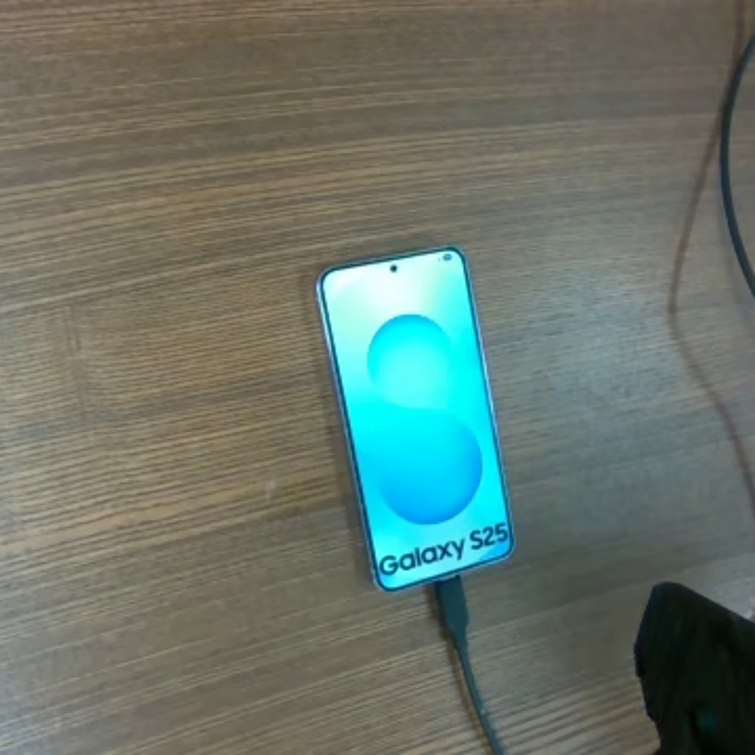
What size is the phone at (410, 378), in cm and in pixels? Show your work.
True span: about 14.5 cm
Edge pixels: (388, 258), (447, 576)
Span in the image = sqrt((447 - 388)^2 + (576 - 258)^2) = 323 px
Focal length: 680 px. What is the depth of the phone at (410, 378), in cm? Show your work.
Distance from the camera = focal length * true span / span in the image = 680 * 14.5 / 323 = 30.5 cm
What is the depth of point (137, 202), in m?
0.280
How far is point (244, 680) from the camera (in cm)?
29.4
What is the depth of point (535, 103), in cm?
32.6
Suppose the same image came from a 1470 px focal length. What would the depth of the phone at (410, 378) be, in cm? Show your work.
Distance from the camera = focal length * true span / span in the image = 1470 * 14.5 / 323 = 66.0 cm
